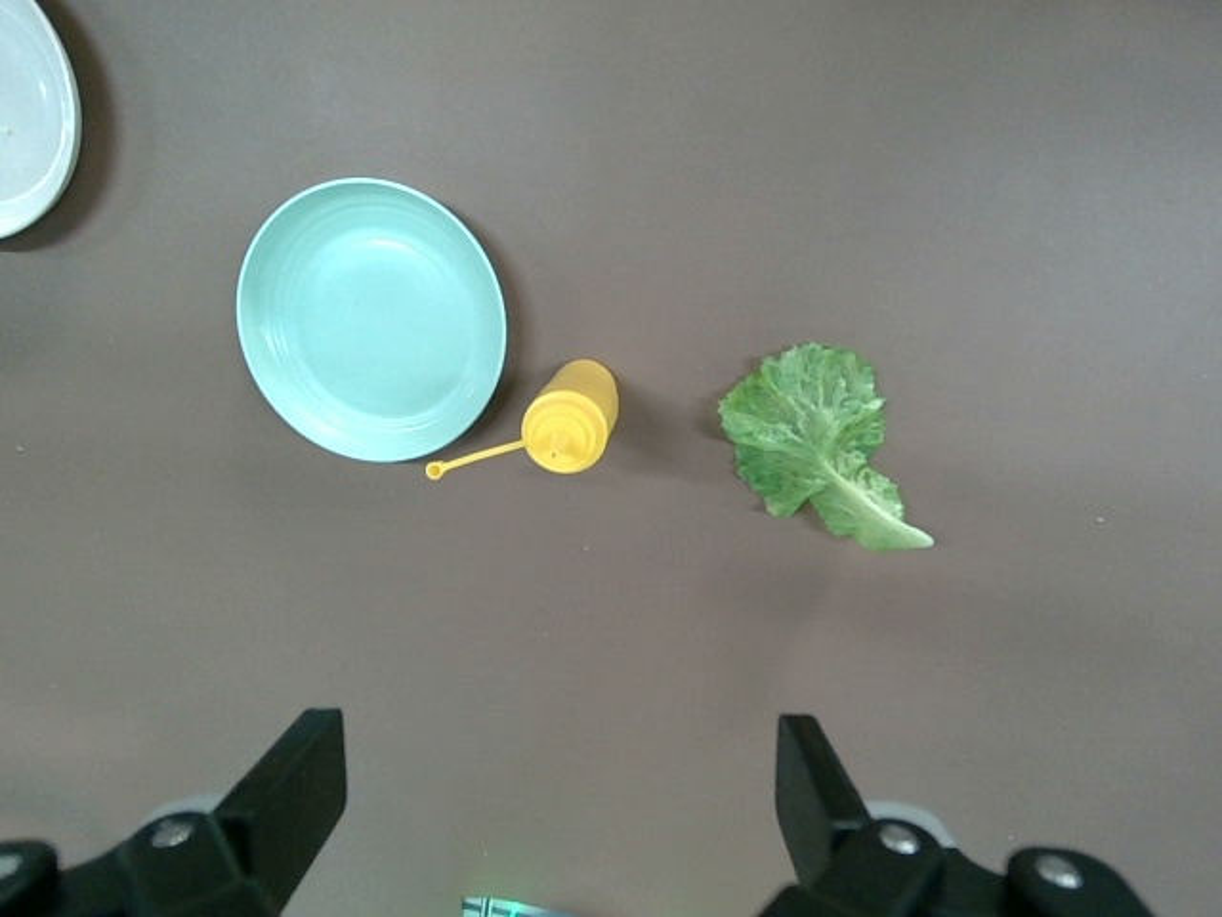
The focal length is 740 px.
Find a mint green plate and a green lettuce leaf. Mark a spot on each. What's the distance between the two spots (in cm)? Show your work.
Mint green plate: at (371, 306), depth ≈ 53.9 cm
Green lettuce leaf: at (804, 425), depth ≈ 52.0 cm
Difference in the image plane ≈ 32.3 cm
Depth difference = 53.9 - 52.0 = 1.9 cm
Distance = sqrt(difference in the image plane^2 + depth difference^2) = sqrt(32.3^2 + 1.9^2) = 32.4 cm
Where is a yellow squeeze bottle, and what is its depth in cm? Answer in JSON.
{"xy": [569, 419], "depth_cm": 40.3}
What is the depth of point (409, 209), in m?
0.508
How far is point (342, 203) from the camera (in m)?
0.512
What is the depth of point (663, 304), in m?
0.527
